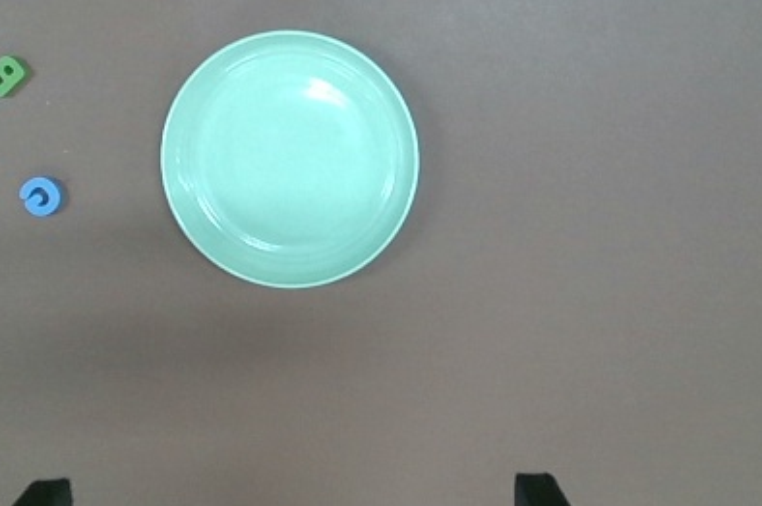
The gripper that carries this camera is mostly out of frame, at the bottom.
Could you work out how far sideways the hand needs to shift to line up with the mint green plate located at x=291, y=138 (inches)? 1.1 in to the left
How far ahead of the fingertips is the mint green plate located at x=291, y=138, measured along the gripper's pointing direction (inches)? 17.4 in
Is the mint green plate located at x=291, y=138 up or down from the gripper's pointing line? up
